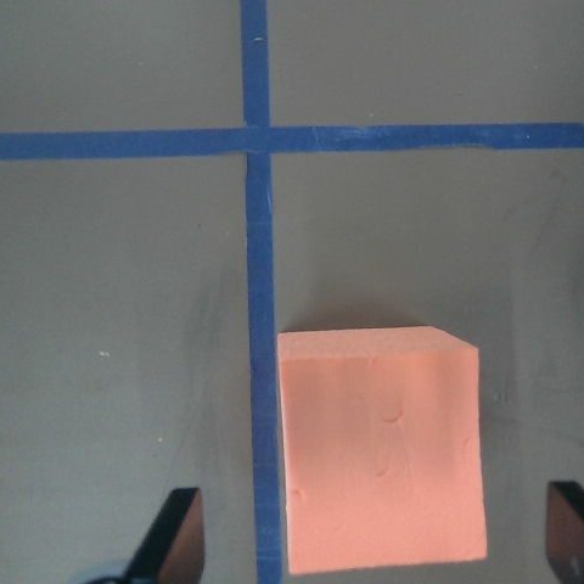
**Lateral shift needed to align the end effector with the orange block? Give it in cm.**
0.4cm right

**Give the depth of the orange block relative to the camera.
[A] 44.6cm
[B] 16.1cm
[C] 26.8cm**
[B]

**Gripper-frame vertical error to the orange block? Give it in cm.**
0.4cm up

